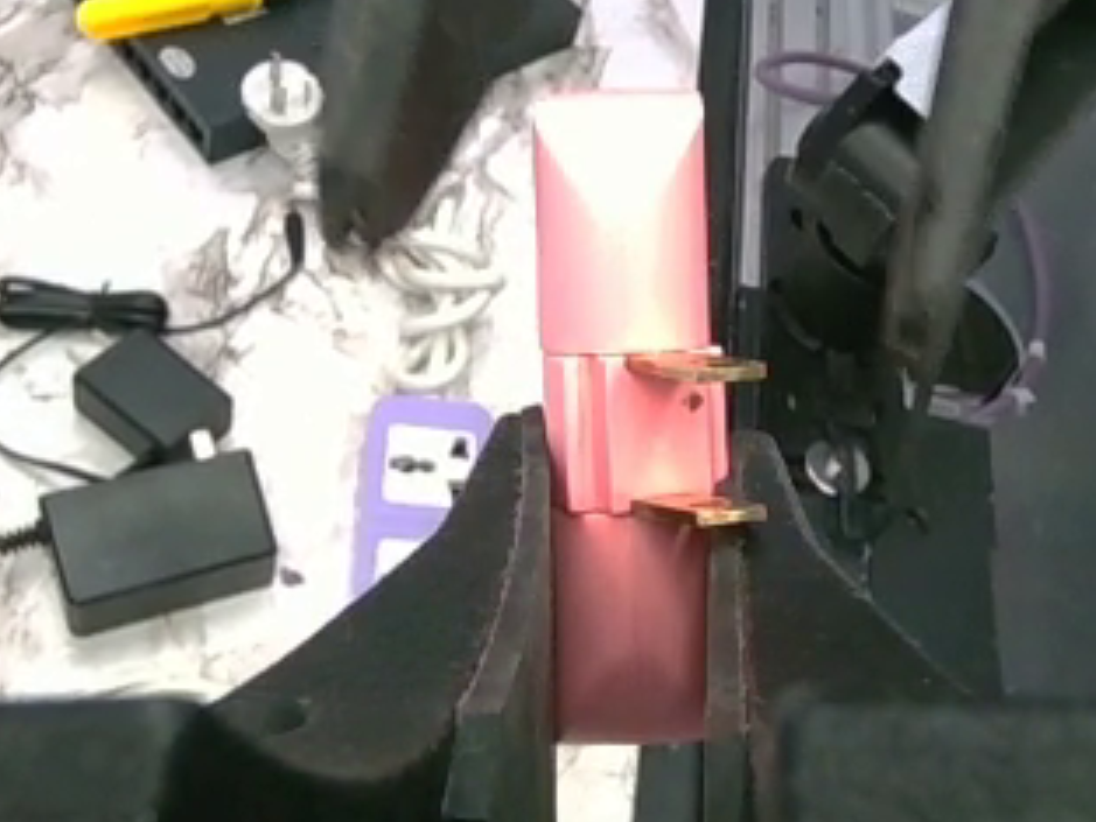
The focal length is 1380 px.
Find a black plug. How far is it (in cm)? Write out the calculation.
Position in the image: (148, 540)
Endpoints: (139, 469), (178, 607)
Size in the image = sqrt((178 - 139)^2 + (607 - 469)^2) = 143 px
Physical size ≈ 5.1 cm
Depth = focal length * physical size / size in the image = 1380 * 5.1 / 143 = 49.2 cm
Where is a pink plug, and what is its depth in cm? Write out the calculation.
Position in the image: (639, 383)
Endpoints: (548, 420), (727, 412)
Size in the image = sqrt((727 - 548)^2 + (420 - 412)^2) = 179 px
Physical size ≈ 1.7 cm
Depth = focal length * physical size / size in the image = 1380 * 1.7 / 179 = 13.1 cm
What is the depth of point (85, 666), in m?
0.474
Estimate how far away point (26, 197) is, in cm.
58.4
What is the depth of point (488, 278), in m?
0.591
